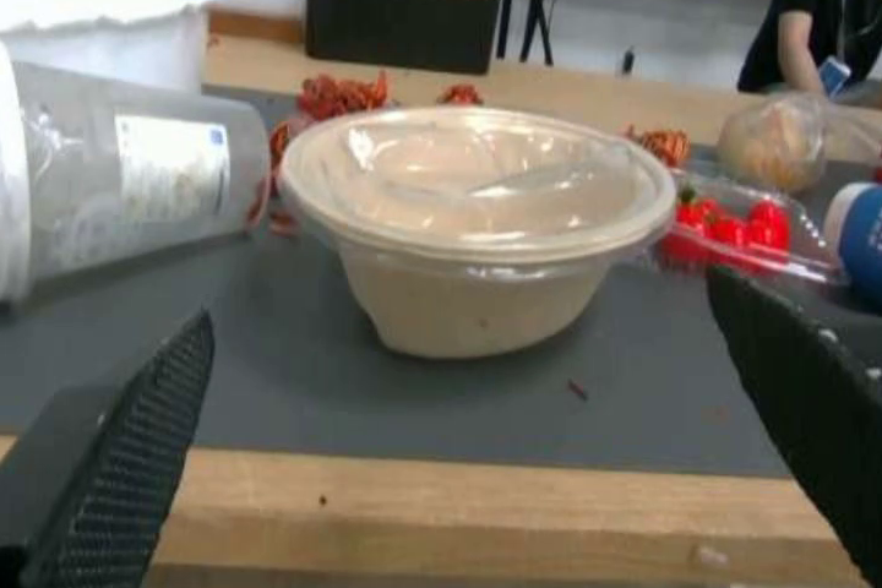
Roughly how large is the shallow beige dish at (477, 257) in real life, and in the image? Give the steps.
True size ≈ 13.2 cm
Edges: (477, 109), (477, 355)
Size in the image = 355 - 109 = 246 px
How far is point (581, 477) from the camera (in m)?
0.250
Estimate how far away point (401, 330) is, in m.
0.279
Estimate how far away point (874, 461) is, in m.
0.078
